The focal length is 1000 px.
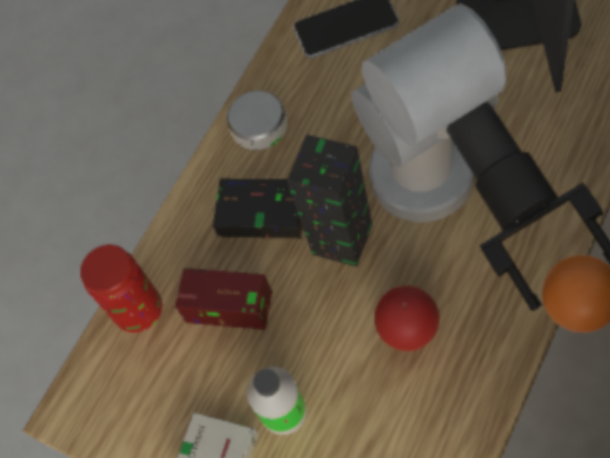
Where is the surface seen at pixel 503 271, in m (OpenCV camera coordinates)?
(0.220, 0.047, 1.103)

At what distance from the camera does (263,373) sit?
116.1 cm

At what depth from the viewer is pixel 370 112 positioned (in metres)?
1.199

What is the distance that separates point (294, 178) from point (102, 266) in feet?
0.884

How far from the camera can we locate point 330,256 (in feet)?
4.397

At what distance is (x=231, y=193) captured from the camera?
1382mm

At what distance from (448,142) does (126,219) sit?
1113 millimetres

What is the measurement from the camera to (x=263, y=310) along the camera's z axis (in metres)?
1.297

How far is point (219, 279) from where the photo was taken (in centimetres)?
129.7

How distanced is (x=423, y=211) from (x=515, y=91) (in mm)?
246

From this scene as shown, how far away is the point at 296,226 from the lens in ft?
4.406

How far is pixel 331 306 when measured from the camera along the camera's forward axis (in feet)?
4.331

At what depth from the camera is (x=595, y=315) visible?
1033 mm

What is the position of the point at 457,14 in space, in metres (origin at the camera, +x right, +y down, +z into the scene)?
(0.165, -0.233, 1.086)

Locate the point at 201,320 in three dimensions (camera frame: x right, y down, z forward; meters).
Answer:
(-0.137, 0.120, 1.320)
